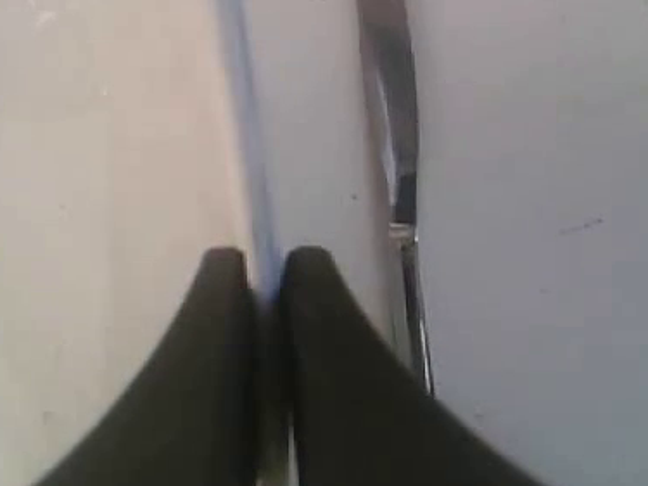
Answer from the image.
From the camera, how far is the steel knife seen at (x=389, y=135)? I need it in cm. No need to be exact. 30 centimeters.
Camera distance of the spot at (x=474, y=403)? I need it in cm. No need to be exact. 30 centimeters.
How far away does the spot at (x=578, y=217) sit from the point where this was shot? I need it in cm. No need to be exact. 29 centimeters.
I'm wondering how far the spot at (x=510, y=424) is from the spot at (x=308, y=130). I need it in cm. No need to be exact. 12 centimeters.
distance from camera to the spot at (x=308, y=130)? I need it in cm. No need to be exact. 31 centimeters.
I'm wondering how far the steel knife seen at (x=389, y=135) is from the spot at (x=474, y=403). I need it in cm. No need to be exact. 9 centimeters.
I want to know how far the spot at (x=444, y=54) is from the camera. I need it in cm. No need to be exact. 30 centimeters.
